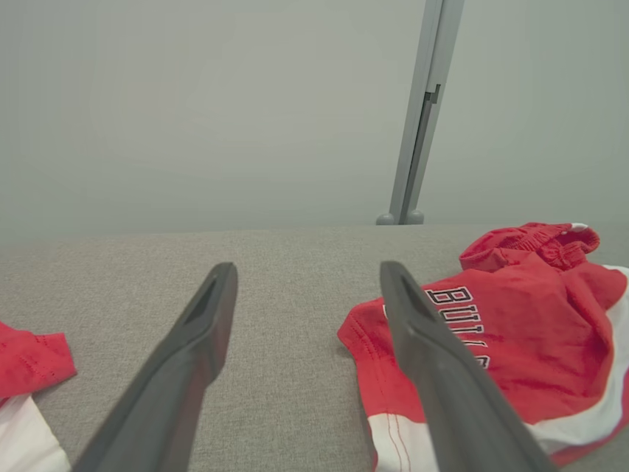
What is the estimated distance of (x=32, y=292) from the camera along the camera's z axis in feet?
1.098

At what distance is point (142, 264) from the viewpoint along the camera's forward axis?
15.01 inches

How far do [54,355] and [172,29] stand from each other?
0.531 meters

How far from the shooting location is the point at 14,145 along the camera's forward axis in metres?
0.624

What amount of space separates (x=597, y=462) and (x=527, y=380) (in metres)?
0.064

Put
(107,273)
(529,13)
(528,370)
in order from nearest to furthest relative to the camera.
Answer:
(528,370) → (107,273) → (529,13)

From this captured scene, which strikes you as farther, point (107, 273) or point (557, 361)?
point (107, 273)

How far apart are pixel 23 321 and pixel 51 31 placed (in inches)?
19.35

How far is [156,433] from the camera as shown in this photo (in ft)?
0.194

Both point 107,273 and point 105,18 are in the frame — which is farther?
point 105,18

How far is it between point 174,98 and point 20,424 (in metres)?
0.551

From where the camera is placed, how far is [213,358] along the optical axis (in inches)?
3.18

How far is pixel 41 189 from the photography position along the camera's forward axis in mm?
669

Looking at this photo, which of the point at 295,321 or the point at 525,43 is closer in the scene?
the point at 295,321

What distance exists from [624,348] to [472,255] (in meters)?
0.129

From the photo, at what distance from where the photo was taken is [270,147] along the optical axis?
697 mm

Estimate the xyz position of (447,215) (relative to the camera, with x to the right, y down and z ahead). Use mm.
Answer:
(313, -47, 848)

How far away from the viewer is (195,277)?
1.173 feet

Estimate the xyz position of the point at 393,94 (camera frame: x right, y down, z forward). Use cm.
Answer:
(14.8, -26.5, 68.1)

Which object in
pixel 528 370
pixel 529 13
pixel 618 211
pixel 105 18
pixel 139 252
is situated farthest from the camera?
pixel 618 211

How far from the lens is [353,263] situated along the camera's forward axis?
388 mm

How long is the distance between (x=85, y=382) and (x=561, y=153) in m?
0.939

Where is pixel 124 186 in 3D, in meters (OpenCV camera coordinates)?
(-0.360, -0.094, 0.690)
